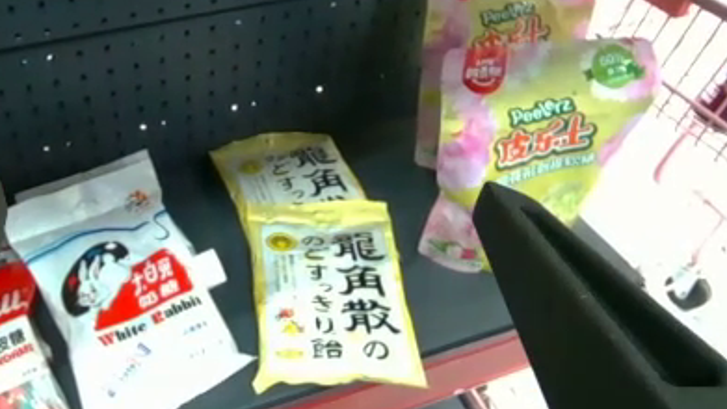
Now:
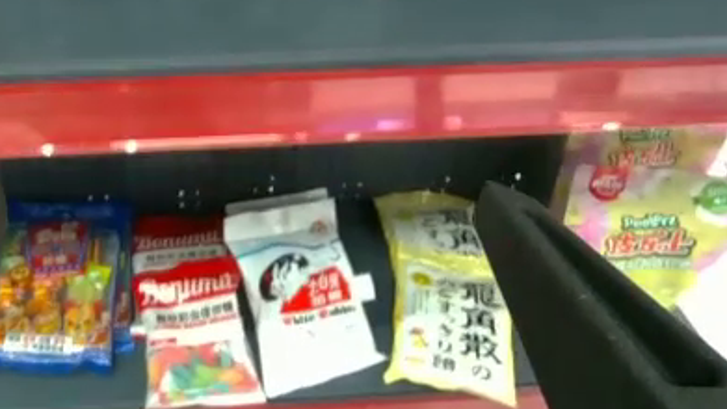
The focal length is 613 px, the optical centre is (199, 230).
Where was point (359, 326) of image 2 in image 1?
[210, 323]
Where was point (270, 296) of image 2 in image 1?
[79, 308]
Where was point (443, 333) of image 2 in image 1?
[320, 308]
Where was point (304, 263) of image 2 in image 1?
[121, 252]
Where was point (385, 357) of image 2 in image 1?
[251, 358]
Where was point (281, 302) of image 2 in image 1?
[96, 313]
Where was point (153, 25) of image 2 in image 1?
out of view
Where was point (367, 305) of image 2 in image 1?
[216, 292]
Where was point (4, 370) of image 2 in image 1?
out of view
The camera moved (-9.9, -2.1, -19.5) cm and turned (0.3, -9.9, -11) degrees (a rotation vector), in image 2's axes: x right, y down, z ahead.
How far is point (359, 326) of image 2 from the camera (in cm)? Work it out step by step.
Same point in image 1: (210, 323)
Lens distortion: small
With the camera's turn undone = (210, 323) rotated by (-0.3, 9.9, 11) degrees = (298, 338)
Disparity in x = 298 − 359 = -61 px
Pixels from centre = 298 − 199 = 99 px
Depth = (focal length × move right − pixels from centre × move ahead) / disparity = (613 × (-9.9) − 99 × (-19.5)) / (-61) = (-6068.7 − (-1930.5)) / (-61) = -4138.2 / (-61) = 67.8 cm
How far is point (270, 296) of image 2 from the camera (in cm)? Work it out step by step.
Same point in image 1: (79, 308)
Lens distortion: small
With the camera's turn undone = (79, 308) rotated by (-0.3, 9.9, 11) degrees = (173, 296)
Disparity in x = 173 − 270 = -97 px
Pixels from centre = 173 − 199 = -26 px
Depth = (focal length × move right − pixels from centre × move ahead) / disparity = (613 × (-9.9) − (-26) × (-19.5)) / (-97) = (-6068.7 − 507) / (-97) = -6575.7 / (-97) = 67.8 cm
